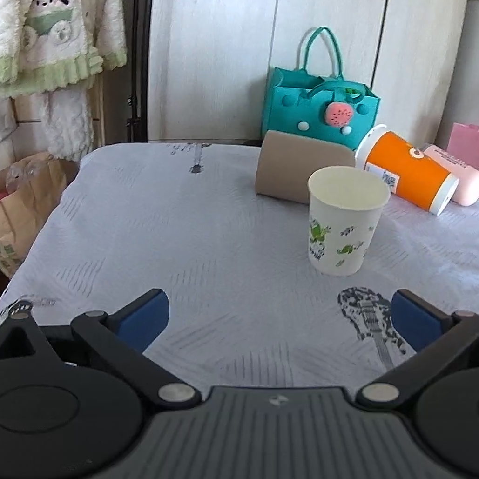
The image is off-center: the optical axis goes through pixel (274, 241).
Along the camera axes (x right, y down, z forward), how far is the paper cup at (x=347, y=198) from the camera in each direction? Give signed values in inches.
(2.2, -0.4, 10.5)
